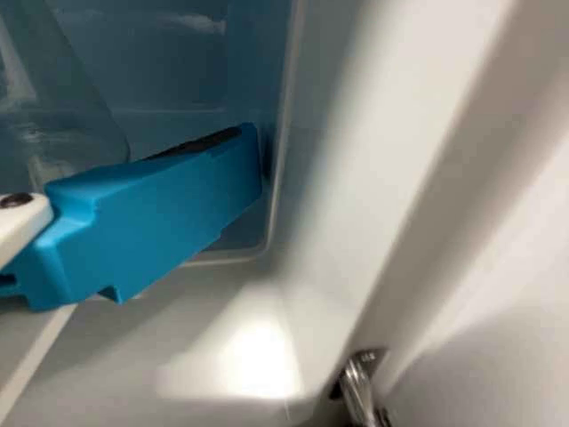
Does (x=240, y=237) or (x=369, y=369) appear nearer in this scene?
(x=369, y=369)

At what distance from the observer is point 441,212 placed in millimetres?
77

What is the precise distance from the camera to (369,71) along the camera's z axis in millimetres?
89

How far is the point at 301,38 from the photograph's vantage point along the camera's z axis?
12.9 centimetres

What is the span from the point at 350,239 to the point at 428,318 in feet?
0.088

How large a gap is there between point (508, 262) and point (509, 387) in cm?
2.7

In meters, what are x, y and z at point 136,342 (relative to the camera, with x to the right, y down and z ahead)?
(-0.062, 0.055, 0.166)

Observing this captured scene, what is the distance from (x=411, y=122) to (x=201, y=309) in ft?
0.447

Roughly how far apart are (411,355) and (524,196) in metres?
0.055

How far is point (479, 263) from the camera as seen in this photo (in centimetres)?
8.1

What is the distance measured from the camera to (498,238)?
76mm

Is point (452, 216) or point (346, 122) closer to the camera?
point (452, 216)

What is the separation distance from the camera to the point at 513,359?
0.077 m

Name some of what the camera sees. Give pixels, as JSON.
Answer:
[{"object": "flask", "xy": [62, 106]}]

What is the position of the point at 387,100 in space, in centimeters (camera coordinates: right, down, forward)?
(2.3, -2.4, 8.3)

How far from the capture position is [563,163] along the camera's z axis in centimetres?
6.1

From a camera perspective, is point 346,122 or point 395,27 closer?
point 395,27

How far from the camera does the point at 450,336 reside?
0.300ft
